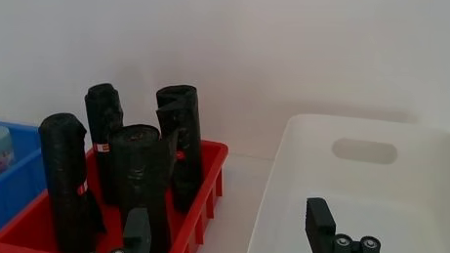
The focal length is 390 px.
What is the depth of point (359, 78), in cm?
53.2
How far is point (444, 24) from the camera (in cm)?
47.7
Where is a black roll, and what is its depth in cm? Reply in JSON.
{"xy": [178, 104], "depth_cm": 42.9}
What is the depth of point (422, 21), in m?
0.483
